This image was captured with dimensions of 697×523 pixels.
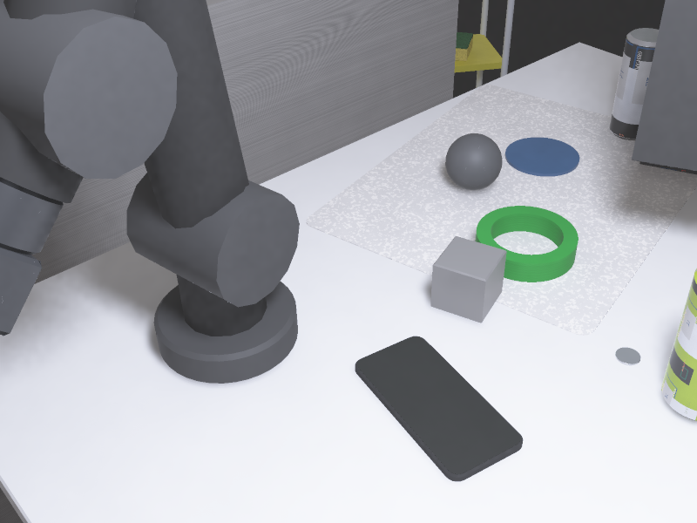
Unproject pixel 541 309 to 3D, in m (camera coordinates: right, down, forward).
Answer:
(0.190, 0.048, 0.819)

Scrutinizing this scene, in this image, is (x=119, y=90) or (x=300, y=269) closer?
(x=119, y=90)

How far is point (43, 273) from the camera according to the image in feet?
3.935

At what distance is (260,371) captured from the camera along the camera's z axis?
74.9 cm

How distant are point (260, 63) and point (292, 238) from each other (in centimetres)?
63.5

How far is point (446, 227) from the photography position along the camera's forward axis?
36.84 inches

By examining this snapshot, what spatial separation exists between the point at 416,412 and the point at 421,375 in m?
0.045

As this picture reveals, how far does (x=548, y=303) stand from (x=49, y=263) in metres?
0.732

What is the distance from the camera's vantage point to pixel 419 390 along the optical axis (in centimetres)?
72.6

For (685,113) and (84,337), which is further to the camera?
(84,337)

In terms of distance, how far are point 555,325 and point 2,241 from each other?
1.673 ft

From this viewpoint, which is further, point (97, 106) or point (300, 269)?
point (300, 269)

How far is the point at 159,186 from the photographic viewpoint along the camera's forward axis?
25.64 inches

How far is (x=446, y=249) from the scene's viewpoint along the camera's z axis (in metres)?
0.811

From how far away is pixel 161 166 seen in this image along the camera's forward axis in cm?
63.4

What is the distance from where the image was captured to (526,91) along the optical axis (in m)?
1.208

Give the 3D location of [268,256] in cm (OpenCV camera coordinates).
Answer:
(-6.8, -0.4, 70.8)
